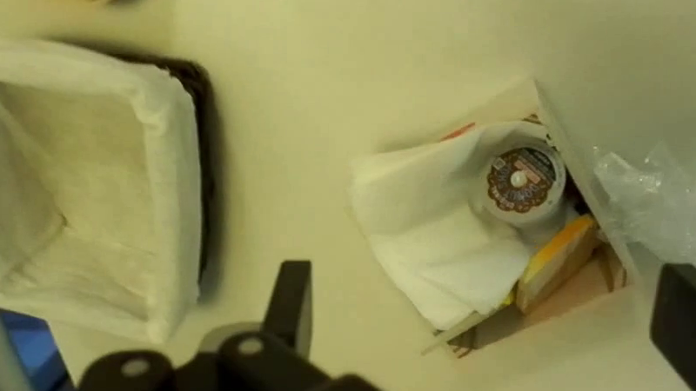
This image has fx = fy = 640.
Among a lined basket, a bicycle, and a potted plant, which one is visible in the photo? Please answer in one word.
Basket
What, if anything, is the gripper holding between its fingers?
The gripper is not holding anything between its fingers.
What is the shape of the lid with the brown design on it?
The lid with the brown design is round.
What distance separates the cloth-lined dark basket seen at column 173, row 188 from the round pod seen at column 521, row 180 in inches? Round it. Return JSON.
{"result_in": 8}
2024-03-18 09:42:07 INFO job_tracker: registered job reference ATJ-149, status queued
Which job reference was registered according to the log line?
The registered job reference is ATJ-149.
